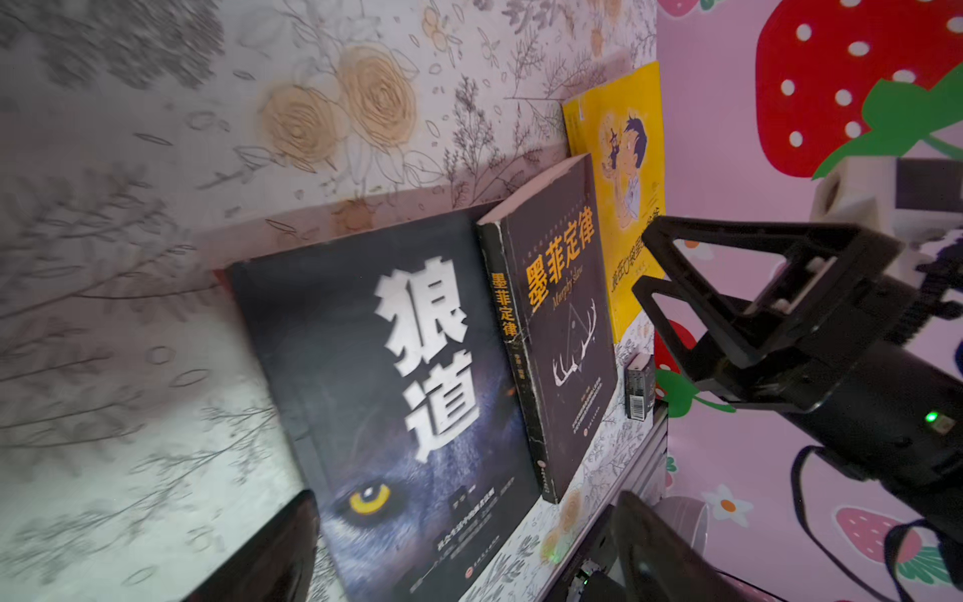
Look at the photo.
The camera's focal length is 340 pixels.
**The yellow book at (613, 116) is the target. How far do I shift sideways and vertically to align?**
121 mm to the right and 98 mm up

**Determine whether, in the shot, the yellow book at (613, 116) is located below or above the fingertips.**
above

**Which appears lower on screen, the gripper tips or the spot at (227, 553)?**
the spot at (227, 553)

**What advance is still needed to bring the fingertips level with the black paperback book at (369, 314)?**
68 mm

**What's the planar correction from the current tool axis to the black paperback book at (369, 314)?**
44 mm to the left and 21 mm up

